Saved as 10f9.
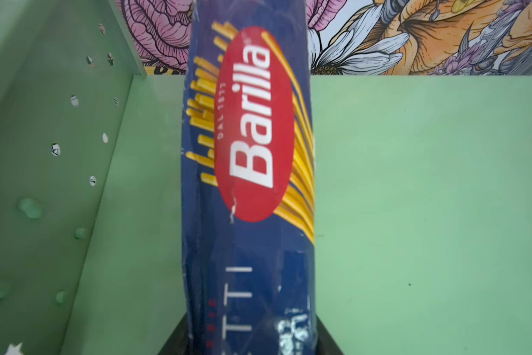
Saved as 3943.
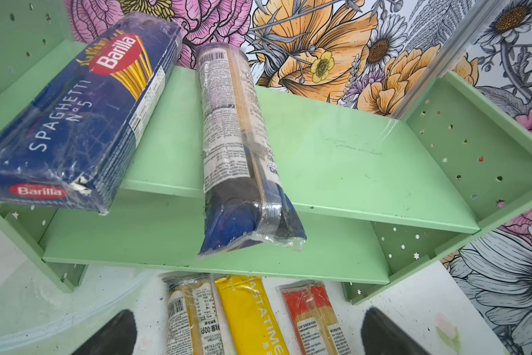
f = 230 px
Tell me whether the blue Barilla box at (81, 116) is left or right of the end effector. Left.
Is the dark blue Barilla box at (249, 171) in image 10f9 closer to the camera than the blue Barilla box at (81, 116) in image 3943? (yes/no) Yes.
